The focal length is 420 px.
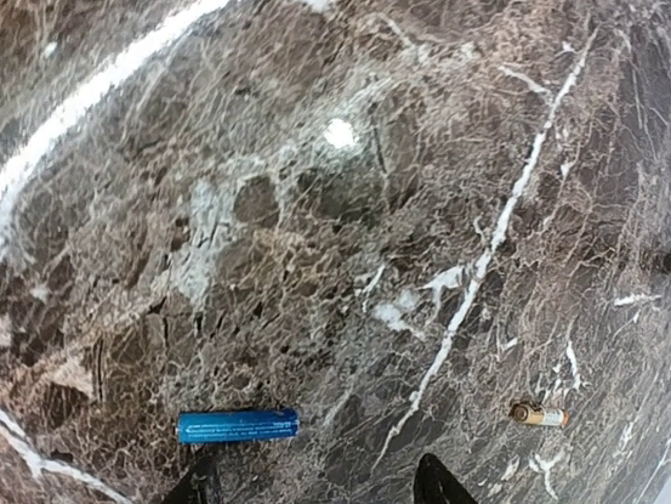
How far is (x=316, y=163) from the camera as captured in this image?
0.139 m

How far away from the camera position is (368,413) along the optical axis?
158mm

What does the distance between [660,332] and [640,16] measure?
25.1cm

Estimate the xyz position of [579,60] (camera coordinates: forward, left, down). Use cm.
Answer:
(19.3, -14.0, -11.0)

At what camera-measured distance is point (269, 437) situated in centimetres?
13.3

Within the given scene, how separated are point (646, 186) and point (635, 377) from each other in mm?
143

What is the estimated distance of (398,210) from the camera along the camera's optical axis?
0.504 feet

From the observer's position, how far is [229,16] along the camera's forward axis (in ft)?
0.400

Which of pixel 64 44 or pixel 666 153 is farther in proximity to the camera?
pixel 666 153

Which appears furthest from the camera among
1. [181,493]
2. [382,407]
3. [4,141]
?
[382,407]

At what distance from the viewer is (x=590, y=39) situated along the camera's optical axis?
19.8 centimetres

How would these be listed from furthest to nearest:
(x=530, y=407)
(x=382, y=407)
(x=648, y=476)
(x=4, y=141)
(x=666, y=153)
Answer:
(x=648, y=476) > (x=666, y=153) > (x=530, y=407) > (x=382, y=407) > (x=4, y=141)

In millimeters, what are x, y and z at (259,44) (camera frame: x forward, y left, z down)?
(127, 25, -70)

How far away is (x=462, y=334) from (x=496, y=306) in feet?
0.073

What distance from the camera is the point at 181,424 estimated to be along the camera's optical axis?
12.1cm

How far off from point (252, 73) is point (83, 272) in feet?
0.277

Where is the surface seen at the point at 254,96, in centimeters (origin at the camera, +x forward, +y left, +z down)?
(12.8, 2.6, -5.1)

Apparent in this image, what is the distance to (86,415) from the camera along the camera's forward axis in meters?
0.115

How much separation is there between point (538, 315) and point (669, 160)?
0.199 metres

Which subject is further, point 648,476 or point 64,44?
point 648,476

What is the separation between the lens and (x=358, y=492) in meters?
0.161

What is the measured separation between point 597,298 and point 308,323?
0.596 ft
